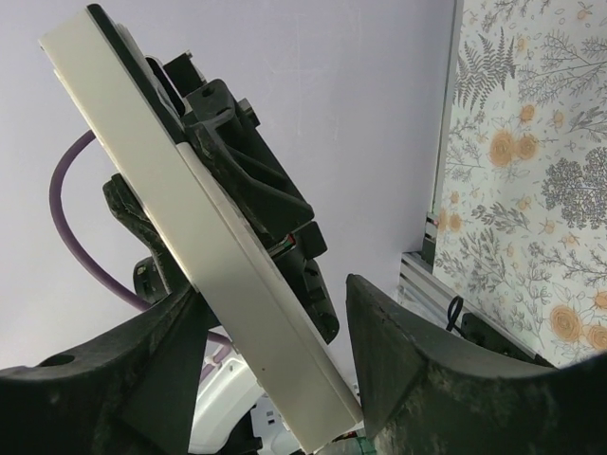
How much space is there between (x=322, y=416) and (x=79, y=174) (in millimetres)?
623

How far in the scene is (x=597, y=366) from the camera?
0.118 feet

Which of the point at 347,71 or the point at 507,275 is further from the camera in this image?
the point at 347,71

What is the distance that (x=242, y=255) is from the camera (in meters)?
0.120

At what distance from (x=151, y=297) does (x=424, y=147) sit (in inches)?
23.62

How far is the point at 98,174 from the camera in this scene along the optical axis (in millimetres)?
622

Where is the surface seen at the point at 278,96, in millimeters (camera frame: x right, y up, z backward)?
(-41, 210, -657)

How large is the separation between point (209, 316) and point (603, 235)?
0.423 metres

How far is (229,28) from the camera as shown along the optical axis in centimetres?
60.8

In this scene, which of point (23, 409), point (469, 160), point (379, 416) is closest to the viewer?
point (23, 409)

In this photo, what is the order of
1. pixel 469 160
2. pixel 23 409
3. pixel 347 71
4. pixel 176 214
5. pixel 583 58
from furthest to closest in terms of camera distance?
pixel 347 71, pixel 469 160, pixel 583 58, pixel 176 214, pixel 23 409

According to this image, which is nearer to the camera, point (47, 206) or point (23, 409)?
point (23, 409)

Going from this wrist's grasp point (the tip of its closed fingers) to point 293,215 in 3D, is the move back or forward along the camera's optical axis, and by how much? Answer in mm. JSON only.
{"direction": "forward", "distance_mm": 26}

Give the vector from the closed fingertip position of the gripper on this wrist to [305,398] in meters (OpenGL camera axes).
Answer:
(0.010, -0.031, 0.027)

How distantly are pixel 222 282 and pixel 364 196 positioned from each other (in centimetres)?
64.8

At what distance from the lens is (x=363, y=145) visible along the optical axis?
72.0 centimetres

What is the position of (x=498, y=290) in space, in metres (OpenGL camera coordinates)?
(0.258, -0.084, -0.557)

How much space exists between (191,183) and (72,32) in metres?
0.058

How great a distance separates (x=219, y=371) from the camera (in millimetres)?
369

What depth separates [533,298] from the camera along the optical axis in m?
0.498

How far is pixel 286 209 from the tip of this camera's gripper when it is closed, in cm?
3.5

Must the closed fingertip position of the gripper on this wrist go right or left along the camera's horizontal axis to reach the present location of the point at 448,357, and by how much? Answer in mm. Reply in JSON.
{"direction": "right", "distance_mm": 35}

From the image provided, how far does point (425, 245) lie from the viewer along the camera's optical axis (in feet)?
2.520

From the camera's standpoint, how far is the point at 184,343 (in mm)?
104

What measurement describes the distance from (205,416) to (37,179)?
0.458 meters

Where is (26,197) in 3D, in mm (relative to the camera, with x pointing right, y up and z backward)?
(-430, 47, -608)

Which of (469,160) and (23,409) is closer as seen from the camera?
(23,409)
